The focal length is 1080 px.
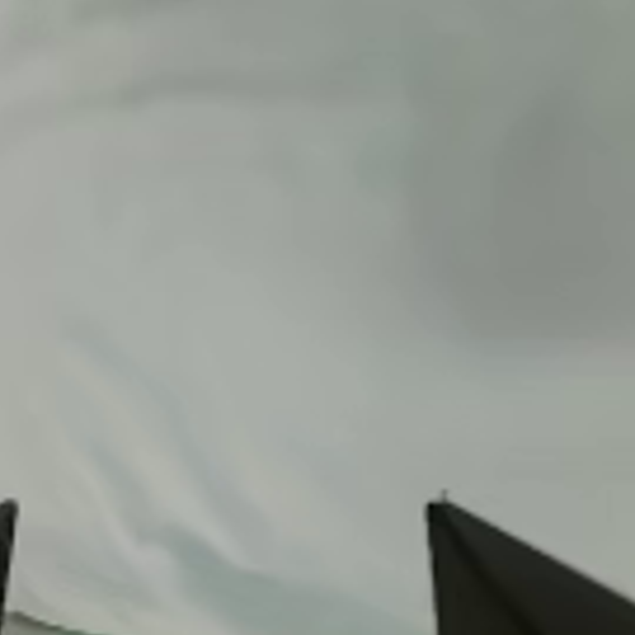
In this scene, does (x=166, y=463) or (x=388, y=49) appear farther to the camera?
(x=166, y=463)

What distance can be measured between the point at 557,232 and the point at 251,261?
81 millimetres

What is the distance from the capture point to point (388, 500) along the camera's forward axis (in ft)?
0.86

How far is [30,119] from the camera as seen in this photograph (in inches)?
11.95

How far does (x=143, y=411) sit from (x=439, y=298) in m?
0.11

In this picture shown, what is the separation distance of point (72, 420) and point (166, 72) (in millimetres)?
123

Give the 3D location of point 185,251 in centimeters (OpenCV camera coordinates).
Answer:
(-3.4, -1.7, 28.0)

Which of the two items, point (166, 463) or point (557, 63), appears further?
point (166, 463)

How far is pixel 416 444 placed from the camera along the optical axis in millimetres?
252

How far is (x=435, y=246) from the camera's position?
9.18 inches

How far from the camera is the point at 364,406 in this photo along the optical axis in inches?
10.17

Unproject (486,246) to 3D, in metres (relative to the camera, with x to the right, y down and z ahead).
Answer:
(0.034, -0.014, 0.226)

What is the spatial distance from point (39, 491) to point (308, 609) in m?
0.12

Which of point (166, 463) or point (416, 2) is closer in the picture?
point (416, 2)

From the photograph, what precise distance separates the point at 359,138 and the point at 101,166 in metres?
0.09

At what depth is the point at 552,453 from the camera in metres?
0.23

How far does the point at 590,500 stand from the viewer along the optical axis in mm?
229

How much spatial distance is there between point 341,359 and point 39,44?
0.12 meters

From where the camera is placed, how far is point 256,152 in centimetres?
25.6

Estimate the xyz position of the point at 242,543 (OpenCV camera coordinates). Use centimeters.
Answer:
(-2.1, 6.3, 30.1)

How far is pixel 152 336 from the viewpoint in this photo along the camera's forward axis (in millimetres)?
298
